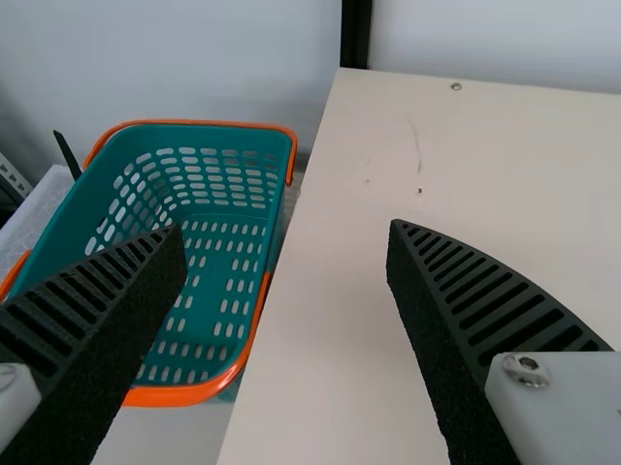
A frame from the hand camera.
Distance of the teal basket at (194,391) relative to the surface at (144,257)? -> approx. 26.3 cm
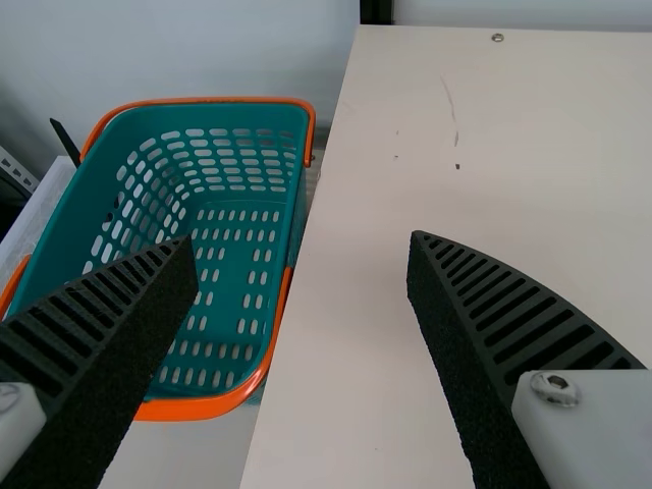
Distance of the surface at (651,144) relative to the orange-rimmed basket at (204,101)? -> approx. 50.6 cm
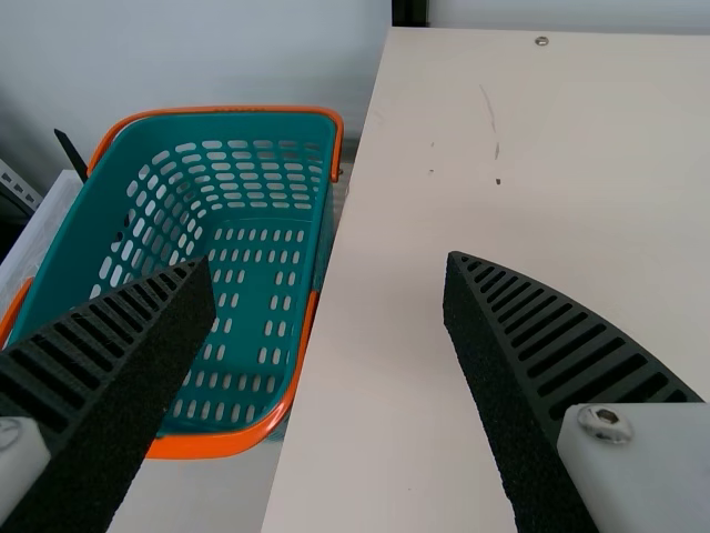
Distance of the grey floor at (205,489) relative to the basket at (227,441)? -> approx. 19.9 cm
